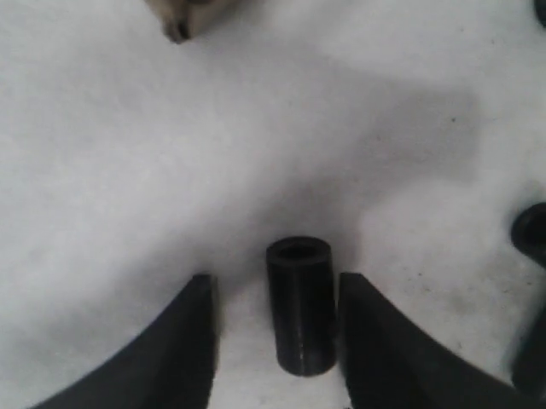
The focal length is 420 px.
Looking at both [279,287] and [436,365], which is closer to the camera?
[436,365]

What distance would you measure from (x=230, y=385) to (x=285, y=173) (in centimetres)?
7.1

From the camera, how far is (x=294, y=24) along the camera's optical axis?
110 millimetres

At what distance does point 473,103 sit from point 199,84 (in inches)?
3.18

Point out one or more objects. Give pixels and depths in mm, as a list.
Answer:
- black sleeve (300, 317): 111 mm

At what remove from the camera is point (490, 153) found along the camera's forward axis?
132 millimetres

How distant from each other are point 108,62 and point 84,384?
73mm

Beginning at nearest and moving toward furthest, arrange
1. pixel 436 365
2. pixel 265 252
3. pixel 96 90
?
pixel 436 365
pixel 96 90
pixel 265 252

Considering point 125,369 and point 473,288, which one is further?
point 473,288

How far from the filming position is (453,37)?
120 mm

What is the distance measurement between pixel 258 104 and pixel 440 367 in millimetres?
75

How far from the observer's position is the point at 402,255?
13.6 centimetres

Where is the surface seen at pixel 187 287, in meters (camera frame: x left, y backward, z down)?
(0.021, -0.105, 0.025)

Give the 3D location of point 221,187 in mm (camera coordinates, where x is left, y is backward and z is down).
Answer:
(15, -118, 0)

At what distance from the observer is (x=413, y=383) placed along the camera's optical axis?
0.219 ft

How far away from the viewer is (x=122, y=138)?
0.109m

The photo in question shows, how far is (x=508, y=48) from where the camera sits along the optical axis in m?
0.124

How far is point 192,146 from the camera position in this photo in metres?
0.113
